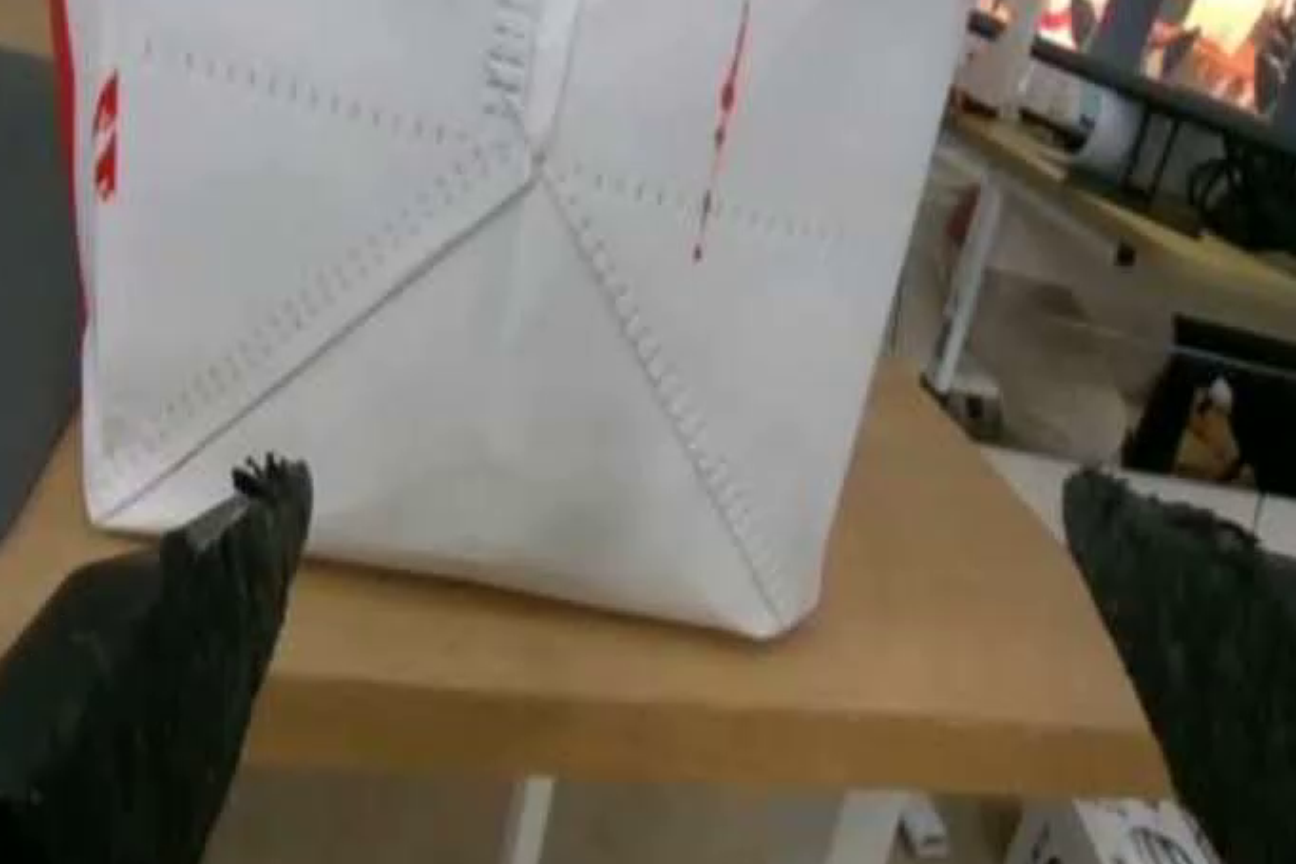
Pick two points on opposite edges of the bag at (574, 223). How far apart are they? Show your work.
Physical size ~ 21.0 cm
Edges: (78, 223), (911, 223)
Apparent size = 911 - 78 = 833 px
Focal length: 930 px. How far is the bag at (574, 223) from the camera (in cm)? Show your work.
Distance = focal length * physical size / apparent size = 930 * 21.0 / 833 = 23.4 cm
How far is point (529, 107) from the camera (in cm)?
21.5
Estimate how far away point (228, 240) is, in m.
0.22
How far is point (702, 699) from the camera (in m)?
0.26
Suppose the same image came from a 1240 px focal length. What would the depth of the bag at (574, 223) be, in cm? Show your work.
Distance = focal length * physical size / apparent size = 1240 * 21.0 / 833 = 31.3 cm
